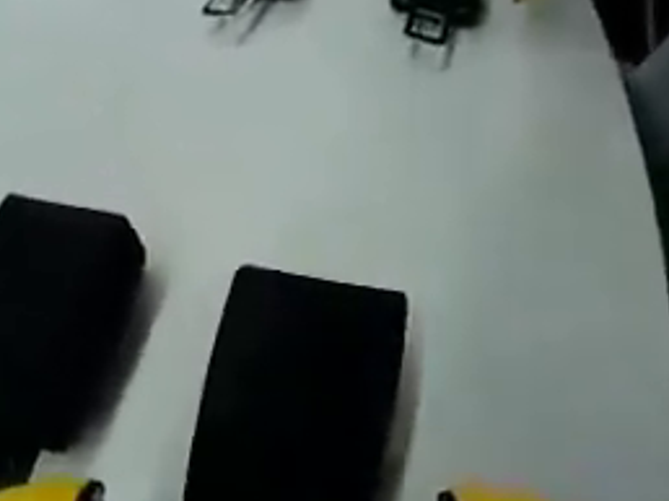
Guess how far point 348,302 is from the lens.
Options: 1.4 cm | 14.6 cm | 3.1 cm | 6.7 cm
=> 14.6 cm
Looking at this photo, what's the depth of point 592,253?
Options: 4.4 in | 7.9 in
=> 7.9 in
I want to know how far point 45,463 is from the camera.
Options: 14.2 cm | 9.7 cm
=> 14.2 cm
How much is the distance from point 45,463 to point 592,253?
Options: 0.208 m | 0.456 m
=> 0.208 m
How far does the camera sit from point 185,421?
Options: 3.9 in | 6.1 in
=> 6.1 in
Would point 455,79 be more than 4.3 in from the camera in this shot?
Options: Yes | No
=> Yes
